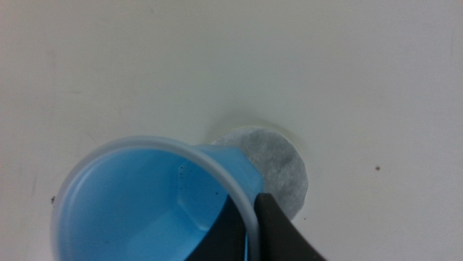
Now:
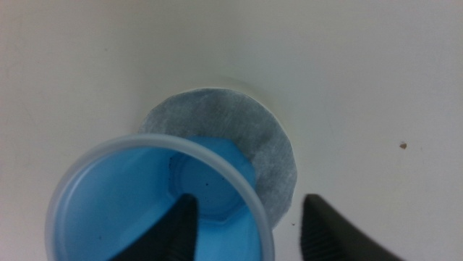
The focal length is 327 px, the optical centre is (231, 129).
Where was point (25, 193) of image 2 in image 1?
hidden
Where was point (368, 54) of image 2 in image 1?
[355, 108]
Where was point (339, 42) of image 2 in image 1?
[336, 101]
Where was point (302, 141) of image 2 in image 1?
[311, 163]
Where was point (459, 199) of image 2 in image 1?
[415, 204]
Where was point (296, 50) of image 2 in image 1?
[309, 104]
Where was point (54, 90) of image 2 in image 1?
[153, 124]
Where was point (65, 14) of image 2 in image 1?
[166, 78]
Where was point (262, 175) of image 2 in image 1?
[285, 184]
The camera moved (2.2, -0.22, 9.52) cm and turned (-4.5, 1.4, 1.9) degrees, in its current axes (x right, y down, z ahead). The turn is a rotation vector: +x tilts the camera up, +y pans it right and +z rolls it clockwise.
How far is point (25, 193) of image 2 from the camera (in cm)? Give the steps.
Same point in image 1: hidden, so can't triangulate
Depth by eye ≈ 19.2 cm
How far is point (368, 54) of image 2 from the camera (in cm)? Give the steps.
Same point in image 1: (355, 108)
Lens distortion: small
Corrected for the turn = (355, 108) rotated by (4.5, -1.4, -1.9) degrees = (346, 78)
Disparity in y = 78 - 54 = 24 px
Pixels from centre = 78 - 129 = -51 px
Depth = (focal length · move down - pixels from centre · move ahead) / disparity = (327 · (-0.22) - (-51) · 9.52) / 24 = (-71.94 - (-485.52)) / 24 = 413.58 / 24 = 17.2 cm
